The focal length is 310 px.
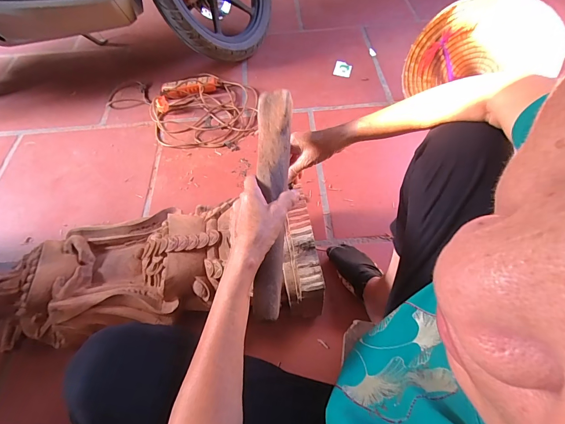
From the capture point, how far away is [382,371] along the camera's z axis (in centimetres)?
34.3

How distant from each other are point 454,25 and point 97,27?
1.163 meters

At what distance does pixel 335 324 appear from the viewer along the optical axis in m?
0.716

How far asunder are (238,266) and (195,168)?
687 mm

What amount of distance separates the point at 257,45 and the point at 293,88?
27.4 centimetres

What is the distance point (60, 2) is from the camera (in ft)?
2.837

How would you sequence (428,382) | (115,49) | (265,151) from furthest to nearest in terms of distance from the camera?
(115,49) > (265,151) > (428,382)

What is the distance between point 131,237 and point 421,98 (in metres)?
0.619

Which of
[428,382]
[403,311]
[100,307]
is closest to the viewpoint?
[428,382]

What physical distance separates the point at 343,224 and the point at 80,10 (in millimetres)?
993

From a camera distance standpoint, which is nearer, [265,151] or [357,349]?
[357,349]

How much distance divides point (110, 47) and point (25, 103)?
0.415 metres

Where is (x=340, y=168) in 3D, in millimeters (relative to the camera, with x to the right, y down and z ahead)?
(169, -128, 925)

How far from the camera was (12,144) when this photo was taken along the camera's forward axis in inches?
39.70

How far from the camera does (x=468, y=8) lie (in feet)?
3.275

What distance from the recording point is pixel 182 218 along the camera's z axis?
0.658m

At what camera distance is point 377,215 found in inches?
33.55

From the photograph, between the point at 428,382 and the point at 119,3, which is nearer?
the point at 428,382

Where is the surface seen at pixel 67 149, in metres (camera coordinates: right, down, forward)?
(-0.719, -0.209, 1.017)

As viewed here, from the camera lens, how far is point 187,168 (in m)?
0.966

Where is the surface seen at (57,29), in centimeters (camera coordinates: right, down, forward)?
(-70.5, -57.2, 94.1)

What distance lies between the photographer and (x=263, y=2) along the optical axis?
1.227m

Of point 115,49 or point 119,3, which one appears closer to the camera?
point 119,3
